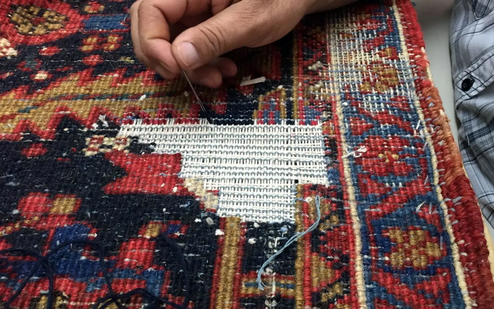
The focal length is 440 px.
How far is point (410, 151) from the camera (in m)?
0.266
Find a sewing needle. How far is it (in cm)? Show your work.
Pixel: (198, 99)
Edges: (182, 69), (211, 124)
Size in the image = √((211 - 182)² + (124 - 69)²) = 62 px
Real size ≈ 4.1 cm
Distance from the camera = focal length · real size / size in the image = 440 · 4.1 / 62 = 29.1 cm
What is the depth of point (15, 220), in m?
0.256
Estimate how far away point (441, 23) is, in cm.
36.5
